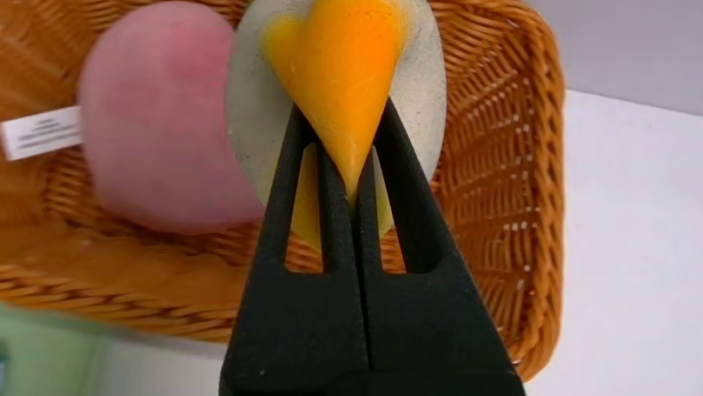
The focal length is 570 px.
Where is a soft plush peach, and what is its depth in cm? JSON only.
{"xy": [172, 184], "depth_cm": 25.5}
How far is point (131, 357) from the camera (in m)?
0.303
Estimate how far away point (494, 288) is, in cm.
26.6
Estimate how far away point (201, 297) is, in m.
0.241
